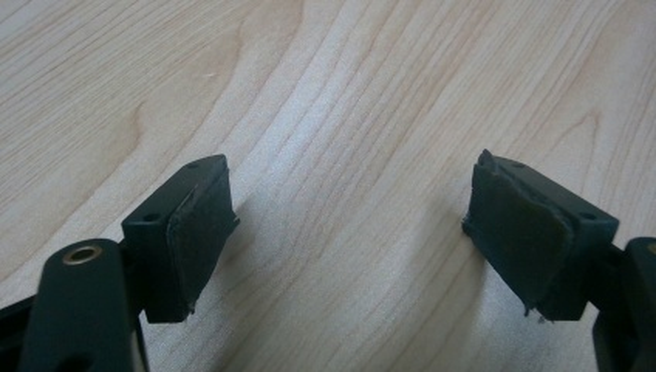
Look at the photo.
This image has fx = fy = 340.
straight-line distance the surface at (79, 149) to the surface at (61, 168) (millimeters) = 8
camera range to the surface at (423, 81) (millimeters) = 127
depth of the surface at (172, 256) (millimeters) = 64
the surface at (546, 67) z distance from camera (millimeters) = 130
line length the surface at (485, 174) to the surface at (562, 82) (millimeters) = 78
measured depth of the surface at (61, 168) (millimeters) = 110
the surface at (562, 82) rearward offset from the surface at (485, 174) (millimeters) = 46
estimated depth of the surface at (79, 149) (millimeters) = 114
